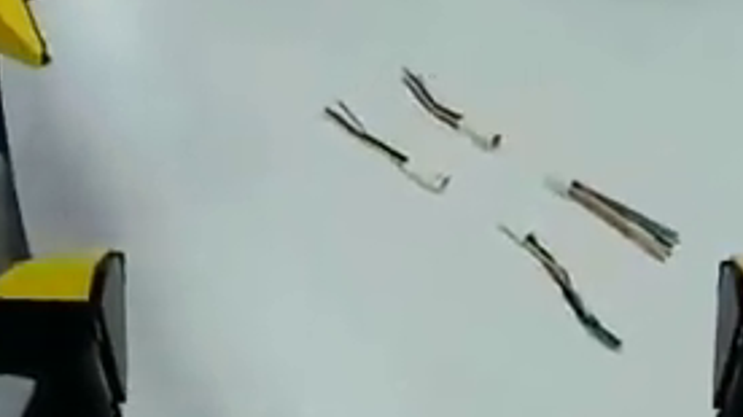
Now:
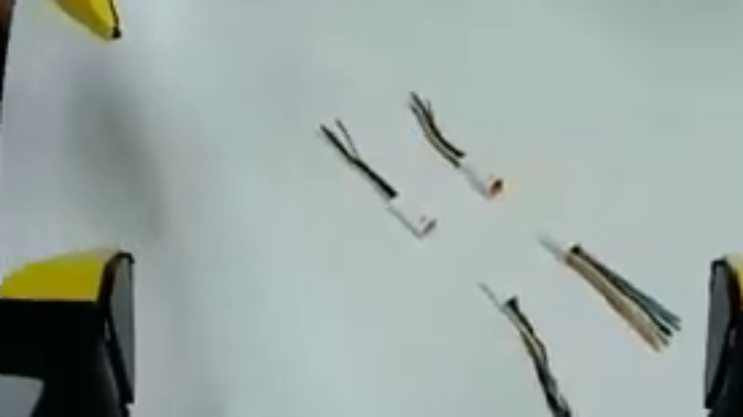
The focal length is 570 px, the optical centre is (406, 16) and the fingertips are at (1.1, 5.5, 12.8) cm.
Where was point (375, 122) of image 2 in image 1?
[375, 98]
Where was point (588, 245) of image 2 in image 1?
[583, 179]
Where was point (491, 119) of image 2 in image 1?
[479, 83]
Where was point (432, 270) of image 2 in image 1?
[449, 220]
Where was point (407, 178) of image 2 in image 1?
[414, 144]
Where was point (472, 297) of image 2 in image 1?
[492, 238]
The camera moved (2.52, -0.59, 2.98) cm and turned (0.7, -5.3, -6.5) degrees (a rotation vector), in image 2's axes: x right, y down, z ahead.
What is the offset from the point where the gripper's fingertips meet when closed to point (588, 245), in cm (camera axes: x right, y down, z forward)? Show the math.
Same point in image 1: (583, 179)
Lens distortion: too large to triangulate
Depth ≈ 25.5 cm
Right of the camera ≈ 8.9 cm
Down from the camera ≈ 11.3 cm
Offset = (right, down, depth) - fingertips = (8.9, 11.3, 25.5) - (1.1, 5.5, 12.8) = (7.8, 5.8, 12.7) cm
Between the fingers? no
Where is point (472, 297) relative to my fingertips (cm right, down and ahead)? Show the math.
Same point in image 1: (492, 238)
Lens distortion: large, but it has little effect on this depth
Corrected for the turn = (492, 238) rotated by (-0.7, 5.3, 6.5) degrees = (520, 261)
Disparity in x = 520 - 472 = 48 px
Pixels from centre = 520 - 406 = 114 px
Depth = (focal length * move right - pixels from centre * move ahead) / disparity = (570 * 2.52 - 114 * 2.98) / 48 = (1436.4 - 339.72) / 48 = 1096.68 / 48 = 22.8 cm
Right of the camera ≈ 2.9 cm
Down from the camera ≈ 12.3 cm
Offset = (right, down, depth) - fingertips = (2.9, 12.3, 22.8) - (1.1, 5.5, 12.8) = (1.8, 6.8, 10.0) cm
Between the fingers? no
